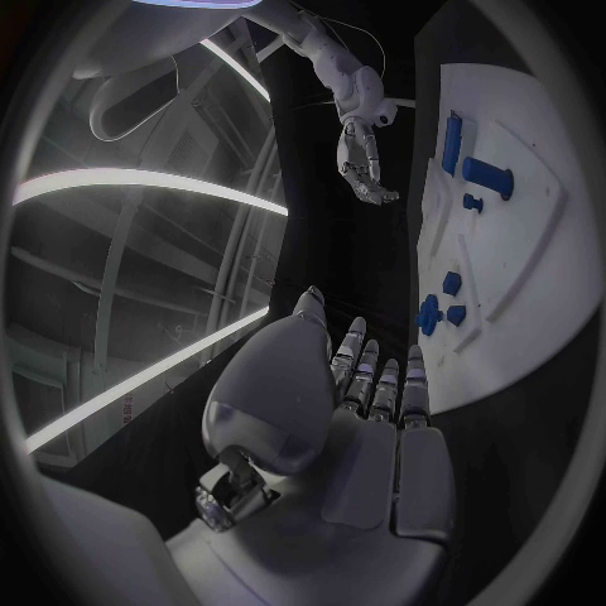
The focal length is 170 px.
Judging from the image, how far is the surface at column 179, row 164 from the surface at column 438, row 269?
=> 2.79 metres.
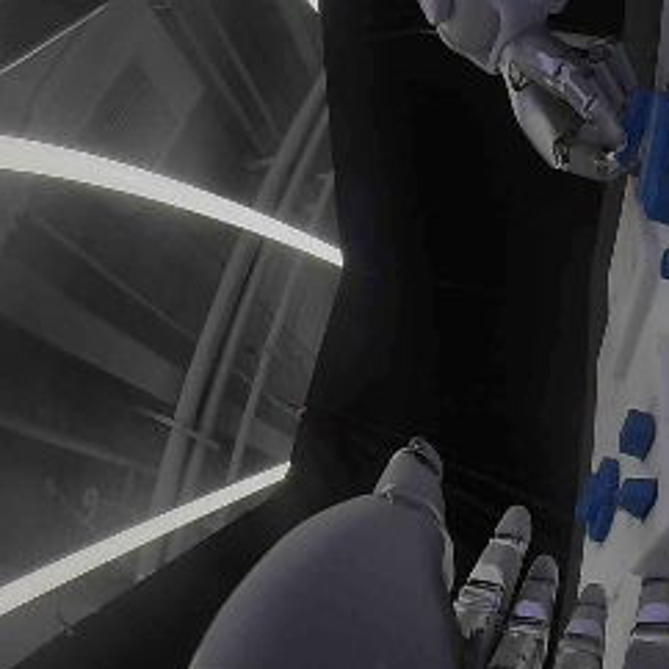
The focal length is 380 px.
Judging from the image, how far is the surface at column 236, row 120 from the pegs at column 637, row 498?
=> 3.27 metres.
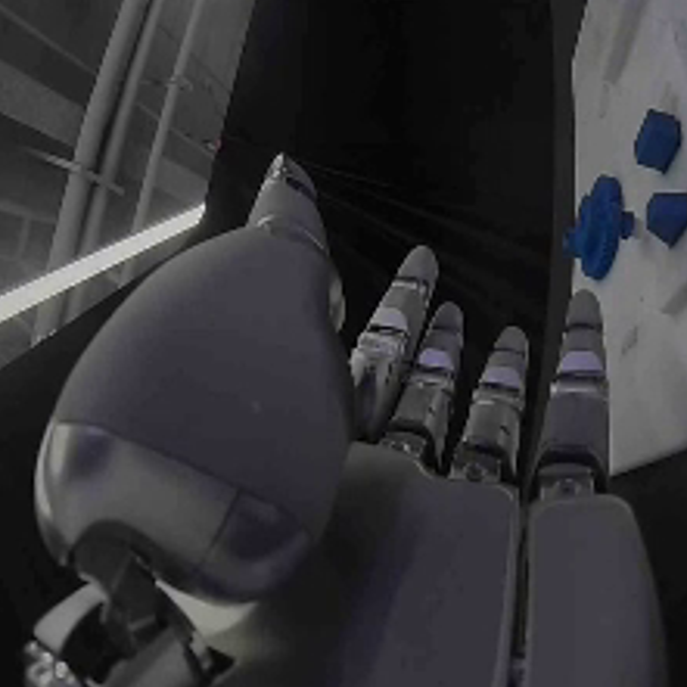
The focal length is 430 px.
Judging from the image, how far is the surface at column 41, row 206 from the surface at column 669, row 237?
=> 2.70 metres.
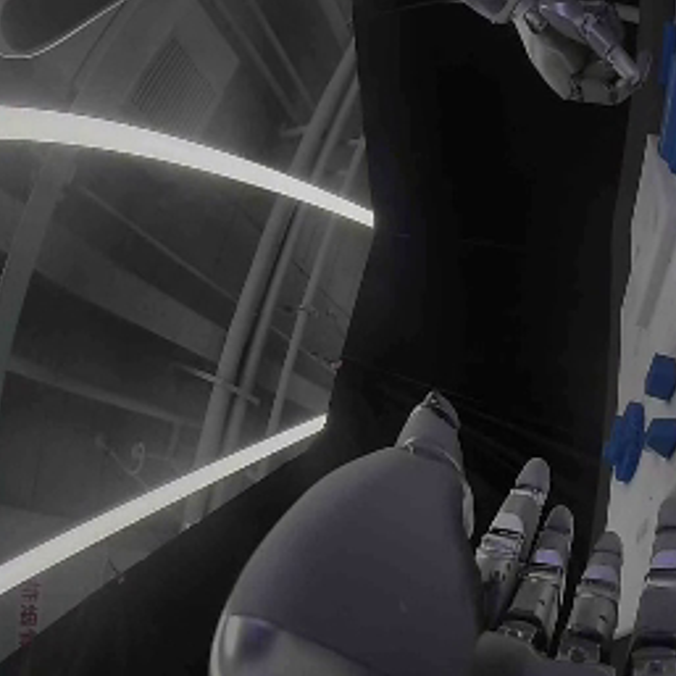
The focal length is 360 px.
Judging from the image, how far is the surface at column 256, row 109 from the surface at column 145, row 251?
=> 1.29 metres.
